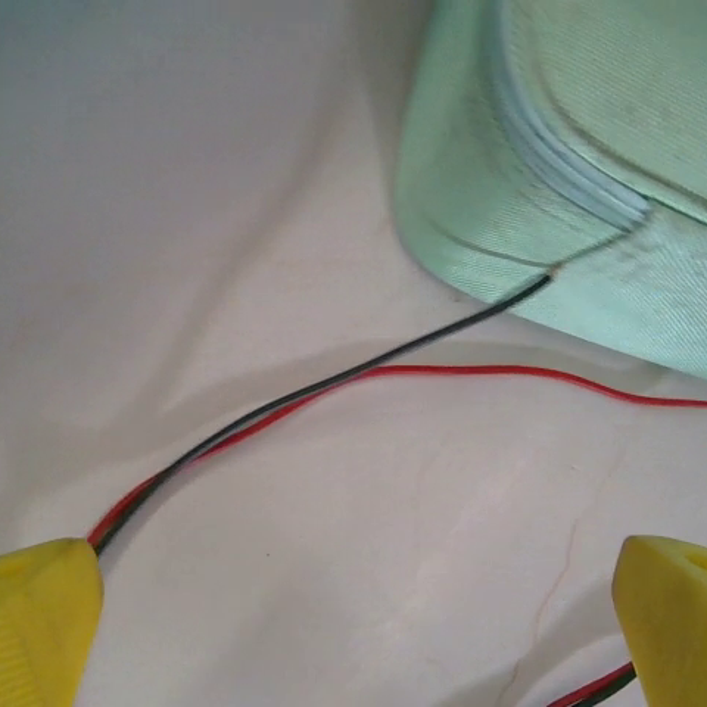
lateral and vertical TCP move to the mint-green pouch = Right: 6.6 cm, up: 5.8 cm.
